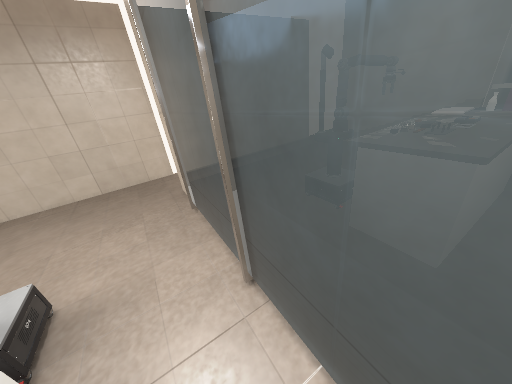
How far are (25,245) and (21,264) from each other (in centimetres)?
46.1

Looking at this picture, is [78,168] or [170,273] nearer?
[170,273]

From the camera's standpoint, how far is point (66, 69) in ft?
9.224

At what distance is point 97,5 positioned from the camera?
2777mm

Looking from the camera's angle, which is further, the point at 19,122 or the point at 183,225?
the point at 19,122

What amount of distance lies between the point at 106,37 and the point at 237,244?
148.09 inches

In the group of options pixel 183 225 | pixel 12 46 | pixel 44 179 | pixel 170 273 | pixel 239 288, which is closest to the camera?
pixel 239 288

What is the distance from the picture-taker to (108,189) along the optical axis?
354.1 centimetres

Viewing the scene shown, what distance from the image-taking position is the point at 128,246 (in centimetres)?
206.4

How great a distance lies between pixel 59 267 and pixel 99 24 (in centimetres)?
332.8

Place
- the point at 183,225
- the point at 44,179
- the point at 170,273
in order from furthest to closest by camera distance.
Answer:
the point at 44,179
the point at 183,225
the point at 170,273

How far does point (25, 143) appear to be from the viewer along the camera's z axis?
9.269 feet

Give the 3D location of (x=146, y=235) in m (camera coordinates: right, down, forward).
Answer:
(-1.235, 0.491, 2.206)

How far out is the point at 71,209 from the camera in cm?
308.6

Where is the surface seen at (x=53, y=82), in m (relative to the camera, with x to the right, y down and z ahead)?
(-2.883, -1.559, 2.784)

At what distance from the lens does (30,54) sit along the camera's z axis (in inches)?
102.31

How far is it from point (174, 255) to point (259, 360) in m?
1.172

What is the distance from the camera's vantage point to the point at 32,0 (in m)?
2.474

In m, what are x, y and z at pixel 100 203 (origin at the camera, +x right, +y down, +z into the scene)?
(-2.515, 0.186, 3.163)

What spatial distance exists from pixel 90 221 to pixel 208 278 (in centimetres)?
218.2

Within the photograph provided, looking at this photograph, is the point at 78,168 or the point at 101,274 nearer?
the point at 101,274

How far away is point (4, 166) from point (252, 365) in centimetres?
417.5

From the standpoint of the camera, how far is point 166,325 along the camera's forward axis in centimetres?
127.0
